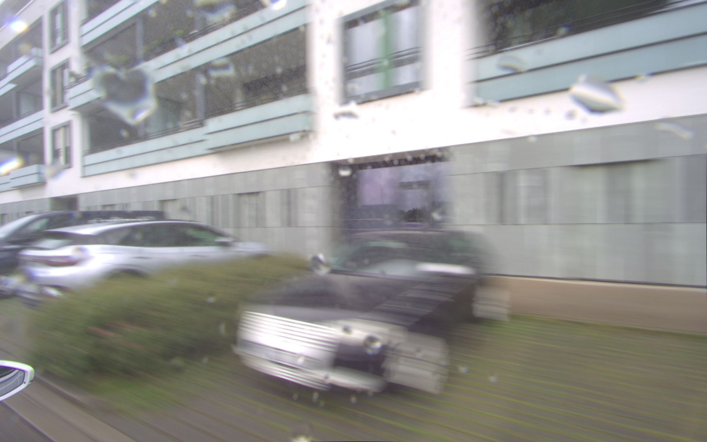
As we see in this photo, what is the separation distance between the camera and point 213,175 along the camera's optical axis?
14.5 meters

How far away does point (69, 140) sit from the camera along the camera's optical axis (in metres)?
21.9

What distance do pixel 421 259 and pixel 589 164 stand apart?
17.9ft

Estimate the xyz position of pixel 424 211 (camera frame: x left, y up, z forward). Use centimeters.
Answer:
(-208, 46, 1072)

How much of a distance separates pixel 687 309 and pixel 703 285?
194 cm

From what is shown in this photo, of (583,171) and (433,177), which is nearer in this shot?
(583,171)

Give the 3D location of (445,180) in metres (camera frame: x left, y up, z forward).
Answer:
(-2.66, 1.34, 10.58)

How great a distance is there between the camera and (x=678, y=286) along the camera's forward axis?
23.3 feet

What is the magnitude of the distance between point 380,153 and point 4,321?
28.8 feet

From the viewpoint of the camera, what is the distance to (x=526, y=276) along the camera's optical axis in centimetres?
849

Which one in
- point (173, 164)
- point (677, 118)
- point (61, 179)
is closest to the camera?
point (677, 118)

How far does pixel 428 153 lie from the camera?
10258 mm

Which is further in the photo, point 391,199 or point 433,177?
point 391,199

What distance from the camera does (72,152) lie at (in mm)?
21339

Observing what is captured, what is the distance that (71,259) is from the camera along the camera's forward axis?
514 centimetres

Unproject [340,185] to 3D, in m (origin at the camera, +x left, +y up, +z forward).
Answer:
(0.44, 1.38, 12.16)

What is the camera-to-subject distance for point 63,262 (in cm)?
512

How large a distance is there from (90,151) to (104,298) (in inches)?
863

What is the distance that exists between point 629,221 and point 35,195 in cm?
3238

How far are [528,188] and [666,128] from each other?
105 inches

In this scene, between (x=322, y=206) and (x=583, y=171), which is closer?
(x=583, y=171)

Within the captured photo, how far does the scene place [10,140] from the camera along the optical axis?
89.8ft

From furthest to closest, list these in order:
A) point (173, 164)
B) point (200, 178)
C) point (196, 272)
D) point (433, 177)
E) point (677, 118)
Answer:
point (173, 164)
point (200, 178)
point (433, 177)
point (677, 118)
point (196, 272)
